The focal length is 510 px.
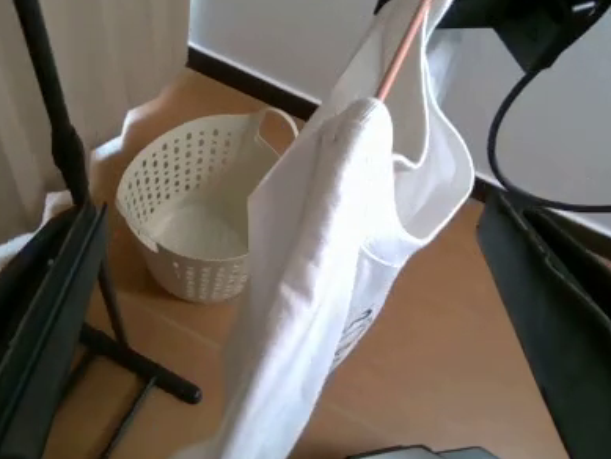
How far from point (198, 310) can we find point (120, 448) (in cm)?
36.0

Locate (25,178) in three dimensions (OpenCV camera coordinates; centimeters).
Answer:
(-60.3, -11.1, 104.3)

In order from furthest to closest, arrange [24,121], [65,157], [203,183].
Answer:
[203,183], [24,121], [65,157]

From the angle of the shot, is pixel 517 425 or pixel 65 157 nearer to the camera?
pixel 65 157

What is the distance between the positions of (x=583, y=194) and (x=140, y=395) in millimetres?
1268

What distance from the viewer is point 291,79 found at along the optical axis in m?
1.516

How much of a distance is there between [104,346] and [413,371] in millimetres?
747

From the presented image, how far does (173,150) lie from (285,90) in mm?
484

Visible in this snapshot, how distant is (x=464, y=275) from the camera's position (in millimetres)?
1453

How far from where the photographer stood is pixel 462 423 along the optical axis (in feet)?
4.022

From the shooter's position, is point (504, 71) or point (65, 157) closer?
point (65, 157)

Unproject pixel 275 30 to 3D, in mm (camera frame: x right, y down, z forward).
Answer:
(-83, -549, 1406)

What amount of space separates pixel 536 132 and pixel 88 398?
127.4 centimetres

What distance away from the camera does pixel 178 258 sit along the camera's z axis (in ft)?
3.303

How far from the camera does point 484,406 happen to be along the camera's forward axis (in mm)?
1259

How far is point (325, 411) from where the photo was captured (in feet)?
3.888

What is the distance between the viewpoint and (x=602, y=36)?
1134 mm

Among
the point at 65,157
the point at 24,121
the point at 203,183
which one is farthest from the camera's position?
the point at 203,183

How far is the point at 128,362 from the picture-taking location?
1128mm

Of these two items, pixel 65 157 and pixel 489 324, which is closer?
pixel 65 157

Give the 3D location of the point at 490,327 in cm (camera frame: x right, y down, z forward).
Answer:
(48.4, 25.8, 137.9)

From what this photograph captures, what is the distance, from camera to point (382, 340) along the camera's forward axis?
1304 millimetres

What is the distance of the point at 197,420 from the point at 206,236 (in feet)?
1.485
